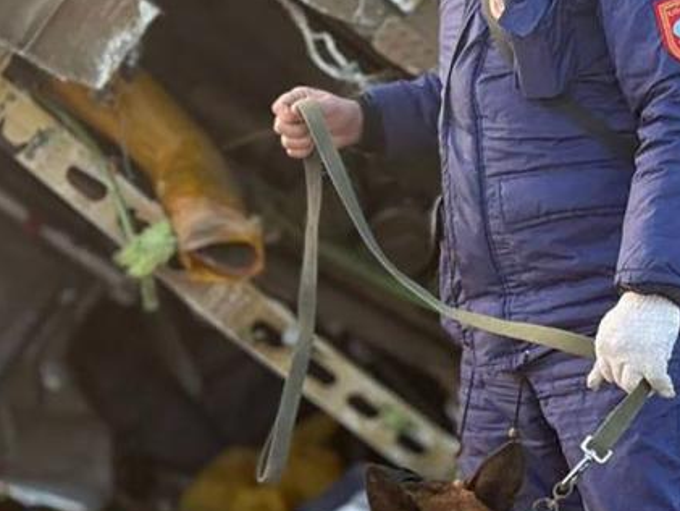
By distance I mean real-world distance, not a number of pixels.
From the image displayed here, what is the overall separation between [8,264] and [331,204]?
1.41 m

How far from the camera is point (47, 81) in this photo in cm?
524

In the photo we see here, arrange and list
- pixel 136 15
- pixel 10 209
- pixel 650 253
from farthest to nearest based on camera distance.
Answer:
pixel 10 209 → pixel 136 15 → pixel 650 253

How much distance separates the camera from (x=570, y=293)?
3690 mm

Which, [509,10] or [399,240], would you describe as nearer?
[509,10]

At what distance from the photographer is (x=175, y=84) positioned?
19.2 feet

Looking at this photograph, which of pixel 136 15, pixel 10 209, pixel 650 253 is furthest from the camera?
pixel 10 209

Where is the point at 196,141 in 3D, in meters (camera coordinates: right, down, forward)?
(-0.36, -0.28, 5.30)

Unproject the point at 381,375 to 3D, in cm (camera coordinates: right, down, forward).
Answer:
(13, 36, 629)

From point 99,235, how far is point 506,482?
3.16 meters

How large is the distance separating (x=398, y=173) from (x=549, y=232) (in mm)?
1690

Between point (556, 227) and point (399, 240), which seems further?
point (399, 240)

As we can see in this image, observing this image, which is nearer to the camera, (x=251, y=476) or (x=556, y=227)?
(x=556, y=227)

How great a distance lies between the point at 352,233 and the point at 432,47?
673mm

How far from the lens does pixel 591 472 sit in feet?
11.9

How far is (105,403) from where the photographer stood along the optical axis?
22.5ft

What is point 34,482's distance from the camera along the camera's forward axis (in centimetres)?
657

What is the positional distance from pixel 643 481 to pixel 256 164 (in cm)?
240

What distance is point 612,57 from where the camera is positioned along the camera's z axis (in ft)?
11.7

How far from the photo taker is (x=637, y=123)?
11.9 feet

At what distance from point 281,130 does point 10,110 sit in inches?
53.3

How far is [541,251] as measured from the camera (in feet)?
12.2

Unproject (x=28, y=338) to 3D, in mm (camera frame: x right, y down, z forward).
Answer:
(-966, 259, 6636)
